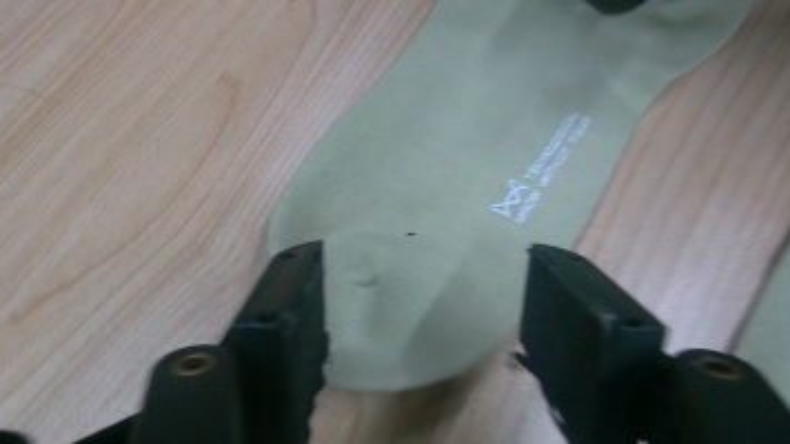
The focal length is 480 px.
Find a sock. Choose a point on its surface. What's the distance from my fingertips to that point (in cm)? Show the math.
Where the fingertips would meet: at (422, 298), depth ≈ 11.4 cm
Sock: at (456, 172), depth ≈ 14.8 cm
Forward = object depth - fingertip depth = 14.8 - 11.4 = 3.4 cm
Right of the fingertips ≈ 1.3 cm
Down from the fingertips ≈ -3.7 cm
Distance = √(forward² + right² + down²) = √(3.4² + 1.3² + (-3.7)²) = 5.2 cm
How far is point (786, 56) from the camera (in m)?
0.160
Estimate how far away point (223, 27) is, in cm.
16.8
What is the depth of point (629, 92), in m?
0.156
